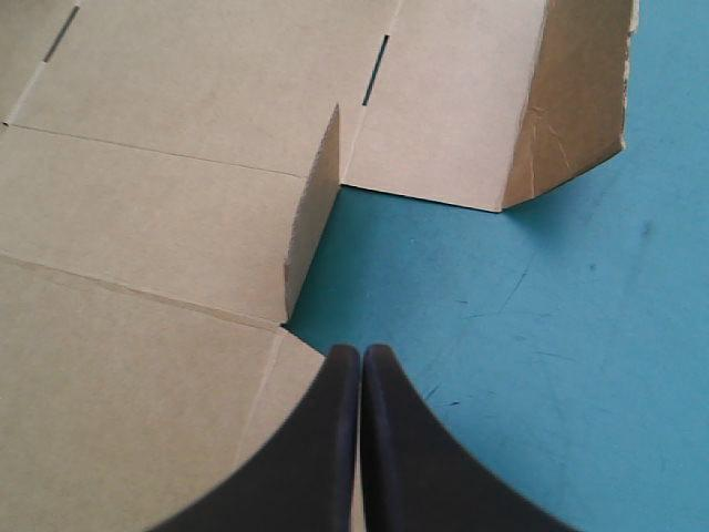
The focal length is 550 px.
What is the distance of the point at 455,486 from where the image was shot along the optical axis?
0.228 feet

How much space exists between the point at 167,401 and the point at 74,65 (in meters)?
0.288

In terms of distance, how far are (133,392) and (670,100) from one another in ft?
1.215

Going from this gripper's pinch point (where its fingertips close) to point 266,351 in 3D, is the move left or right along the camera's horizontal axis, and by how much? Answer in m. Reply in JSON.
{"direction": "left", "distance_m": 0.053}

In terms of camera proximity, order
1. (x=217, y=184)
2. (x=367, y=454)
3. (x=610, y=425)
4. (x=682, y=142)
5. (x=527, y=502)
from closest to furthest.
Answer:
1. (x=527, y=502)
2. (x=367, y=454)
3. (x=610, y=425)
4. (x=682, y=142)
5. (x=217, y=184)

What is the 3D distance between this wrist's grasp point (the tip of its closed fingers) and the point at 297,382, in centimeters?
20.0

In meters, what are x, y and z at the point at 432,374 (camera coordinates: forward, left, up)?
(0.304, -0.044, -0.074)

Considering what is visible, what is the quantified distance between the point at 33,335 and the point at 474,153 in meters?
0.307

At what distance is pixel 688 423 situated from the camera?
27.3 centimetres

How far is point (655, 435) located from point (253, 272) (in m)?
0.237

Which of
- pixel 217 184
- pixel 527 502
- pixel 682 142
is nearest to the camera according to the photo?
pixel 527 502

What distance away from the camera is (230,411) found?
315 millimetres

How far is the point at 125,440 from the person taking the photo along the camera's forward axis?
0.320 meters

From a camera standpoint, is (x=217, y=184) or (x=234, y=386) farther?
(x=217, y=184)

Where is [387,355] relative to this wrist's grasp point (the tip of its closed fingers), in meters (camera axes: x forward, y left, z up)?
(-0.010, -0.006, 0.008)

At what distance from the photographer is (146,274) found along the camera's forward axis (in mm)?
360

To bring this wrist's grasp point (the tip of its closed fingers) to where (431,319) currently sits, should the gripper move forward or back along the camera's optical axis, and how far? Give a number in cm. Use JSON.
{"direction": "forward", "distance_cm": 19.2}

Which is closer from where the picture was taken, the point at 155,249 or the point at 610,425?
the point at 610,425

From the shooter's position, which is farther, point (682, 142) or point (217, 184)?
point (217, 184)

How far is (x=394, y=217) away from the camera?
1.126 feet

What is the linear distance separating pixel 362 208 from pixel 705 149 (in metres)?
0.204

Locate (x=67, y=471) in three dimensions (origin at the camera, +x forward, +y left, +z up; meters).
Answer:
(0.320, 0.166, -0.134)

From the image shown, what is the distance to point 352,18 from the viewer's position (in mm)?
408

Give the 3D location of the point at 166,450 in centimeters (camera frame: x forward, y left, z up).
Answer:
(31.4, 10.6, -12.0)

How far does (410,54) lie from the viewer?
0.386 meters

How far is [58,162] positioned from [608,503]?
1.360 feet

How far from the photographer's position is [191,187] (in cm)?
37.9
